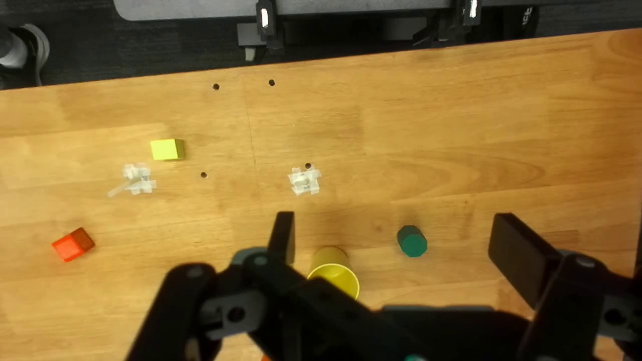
[request] Is the short green block at column 412, row 244 more than 2 centimeters wide, edge to edge? (yes/no)
[reply] yes
[request] Say the depth of the red block at column 72, row 245.
[reply] about 55.4 centimeters
